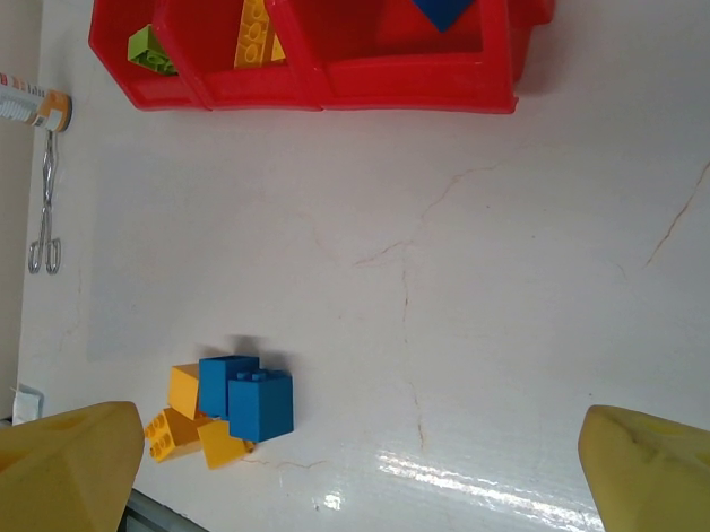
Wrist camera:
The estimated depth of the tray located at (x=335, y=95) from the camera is 26 cm.
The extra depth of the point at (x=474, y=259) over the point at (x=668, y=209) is 5 cm.
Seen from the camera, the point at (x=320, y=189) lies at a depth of 31 cm.
